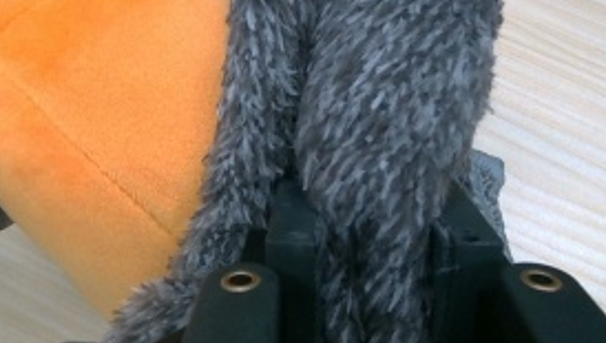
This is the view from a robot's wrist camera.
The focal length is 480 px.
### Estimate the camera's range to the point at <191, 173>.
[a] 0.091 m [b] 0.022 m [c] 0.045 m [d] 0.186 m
a

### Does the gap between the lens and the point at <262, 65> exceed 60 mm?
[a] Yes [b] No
a

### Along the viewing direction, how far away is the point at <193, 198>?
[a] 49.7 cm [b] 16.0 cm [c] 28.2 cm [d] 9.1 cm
d

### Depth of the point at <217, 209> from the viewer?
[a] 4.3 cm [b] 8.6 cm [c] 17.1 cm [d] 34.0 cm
b

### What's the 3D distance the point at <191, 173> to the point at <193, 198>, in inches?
0.2 in.

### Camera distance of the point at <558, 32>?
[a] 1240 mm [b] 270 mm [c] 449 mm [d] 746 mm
b

